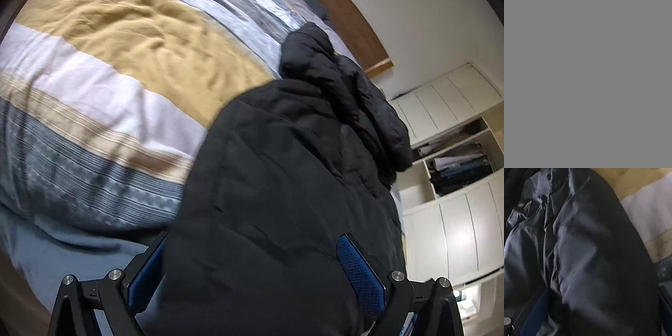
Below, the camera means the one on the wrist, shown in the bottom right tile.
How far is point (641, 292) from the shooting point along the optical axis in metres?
0.088

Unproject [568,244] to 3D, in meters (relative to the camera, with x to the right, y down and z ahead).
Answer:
(-0.014, -0.005, 0.114)

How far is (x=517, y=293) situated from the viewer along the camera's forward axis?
0.438 ft

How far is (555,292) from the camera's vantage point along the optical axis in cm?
11.3

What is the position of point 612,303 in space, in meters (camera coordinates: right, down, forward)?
(0.013, 0.028, 0.083)

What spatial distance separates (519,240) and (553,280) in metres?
0.067

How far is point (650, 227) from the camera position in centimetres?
14.1

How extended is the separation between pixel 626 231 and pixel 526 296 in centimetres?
10.0

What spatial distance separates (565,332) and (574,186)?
12.1 cm

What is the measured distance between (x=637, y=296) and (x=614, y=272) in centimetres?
1.9

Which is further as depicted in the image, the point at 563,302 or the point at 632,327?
the point at 563,302

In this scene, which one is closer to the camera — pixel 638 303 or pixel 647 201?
pixel 638 303

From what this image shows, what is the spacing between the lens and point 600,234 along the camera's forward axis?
0.343 ft

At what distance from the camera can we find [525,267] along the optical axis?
140 millimetres

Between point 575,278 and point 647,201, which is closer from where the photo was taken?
point 575,278

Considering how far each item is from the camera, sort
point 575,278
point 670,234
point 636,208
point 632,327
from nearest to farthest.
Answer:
point 632,327, point 575,278, point 670,234, point 636,208

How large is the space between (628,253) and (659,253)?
52mm

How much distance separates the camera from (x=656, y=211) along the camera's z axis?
5.52 inches

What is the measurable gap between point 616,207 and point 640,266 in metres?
0.052

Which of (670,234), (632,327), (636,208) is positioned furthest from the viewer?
(636,208)

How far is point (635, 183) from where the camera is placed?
0.533ft

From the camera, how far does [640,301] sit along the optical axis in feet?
0.278

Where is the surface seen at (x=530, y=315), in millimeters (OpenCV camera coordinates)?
(-34, 36, 83)
